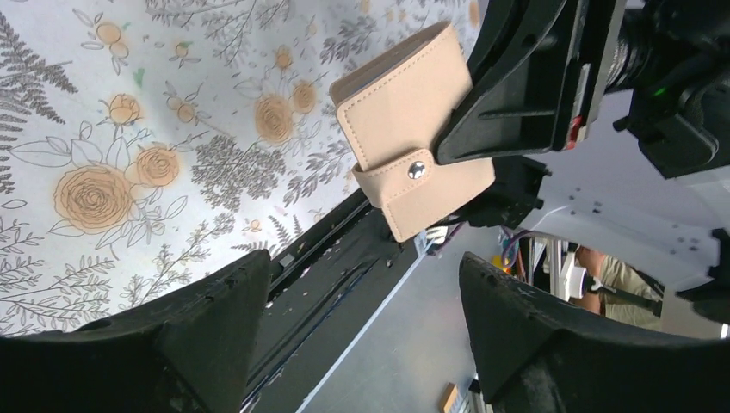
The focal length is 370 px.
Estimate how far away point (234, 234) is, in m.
0.298
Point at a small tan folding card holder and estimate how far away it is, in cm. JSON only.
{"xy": [396, 98], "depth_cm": 17.7}
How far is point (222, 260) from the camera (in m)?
0.292
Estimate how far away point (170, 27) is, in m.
0.245
